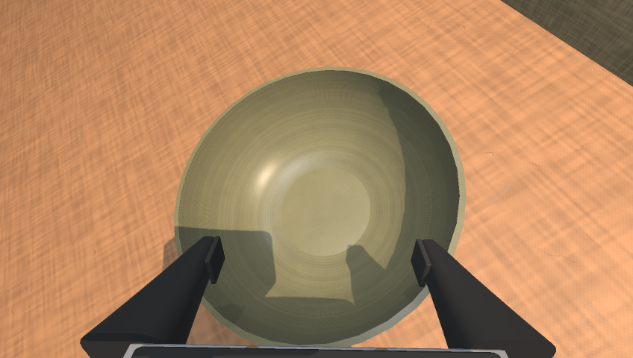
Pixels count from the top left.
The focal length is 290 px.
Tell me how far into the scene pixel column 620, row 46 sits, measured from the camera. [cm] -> 44.6 cm
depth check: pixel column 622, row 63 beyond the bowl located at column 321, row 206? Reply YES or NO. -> YES
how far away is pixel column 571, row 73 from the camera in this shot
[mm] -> 208 mm
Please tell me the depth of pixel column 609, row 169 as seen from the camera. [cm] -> 17.9 cm
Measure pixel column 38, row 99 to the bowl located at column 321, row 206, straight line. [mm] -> 401 mm
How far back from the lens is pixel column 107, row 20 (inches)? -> 15.6 in
